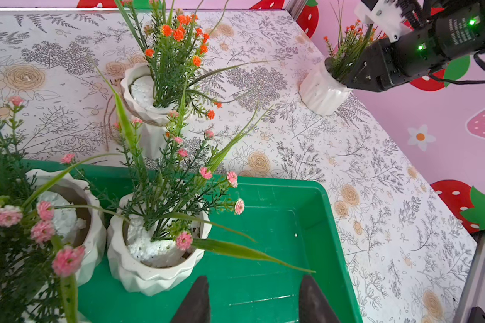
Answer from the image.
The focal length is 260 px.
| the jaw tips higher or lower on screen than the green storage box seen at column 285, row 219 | lower |
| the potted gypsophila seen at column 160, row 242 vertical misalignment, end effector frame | down 96 millimetres |
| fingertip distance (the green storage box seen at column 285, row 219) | 281 millimetres |
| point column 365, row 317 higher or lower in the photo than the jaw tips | lower |
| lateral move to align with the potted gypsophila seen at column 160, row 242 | left 88 millimetres |
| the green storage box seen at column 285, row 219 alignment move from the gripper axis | right 40 millimetres; down 175 millimetres |
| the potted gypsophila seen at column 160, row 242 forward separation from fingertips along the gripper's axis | 106 millimetres |
